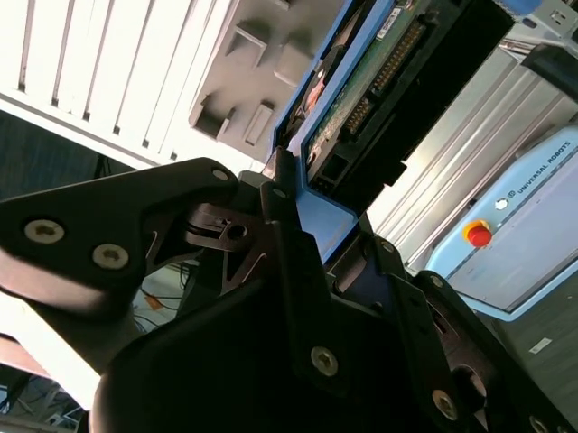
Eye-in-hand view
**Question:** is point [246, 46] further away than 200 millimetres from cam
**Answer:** yes

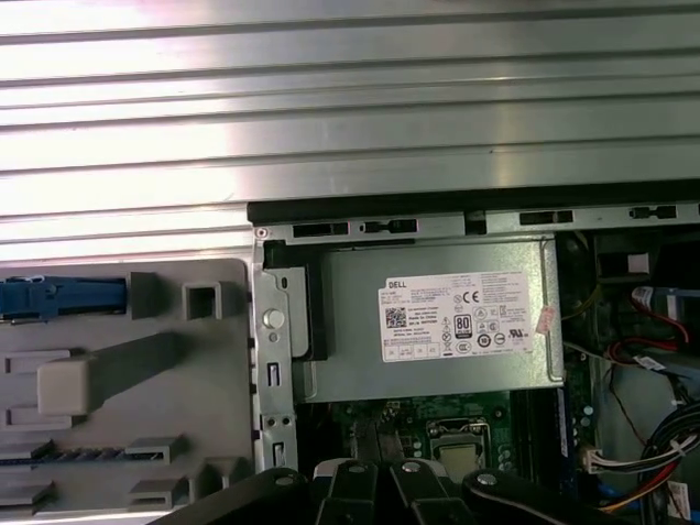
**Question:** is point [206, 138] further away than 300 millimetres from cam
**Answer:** yes

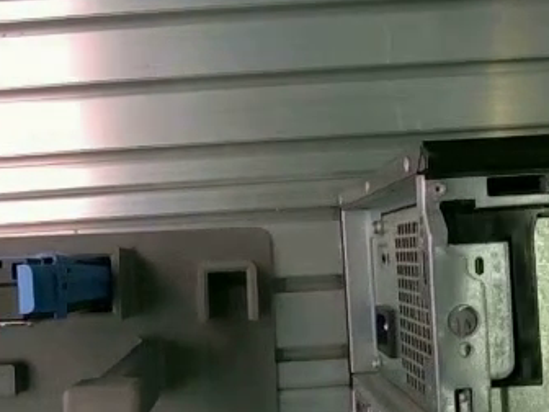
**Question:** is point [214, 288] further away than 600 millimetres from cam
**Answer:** no

